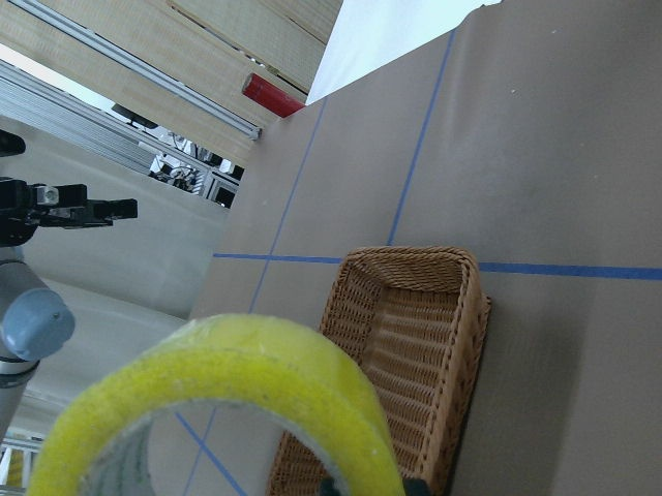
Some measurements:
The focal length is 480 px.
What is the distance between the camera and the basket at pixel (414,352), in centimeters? roughly 60cm
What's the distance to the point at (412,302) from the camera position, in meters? roughly 0.63m
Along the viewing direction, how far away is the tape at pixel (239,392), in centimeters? roughly 10cm
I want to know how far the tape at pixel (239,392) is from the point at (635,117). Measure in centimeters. roughly 51cm
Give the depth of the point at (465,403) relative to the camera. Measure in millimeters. roughly 496mm
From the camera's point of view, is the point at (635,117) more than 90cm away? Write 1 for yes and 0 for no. 0
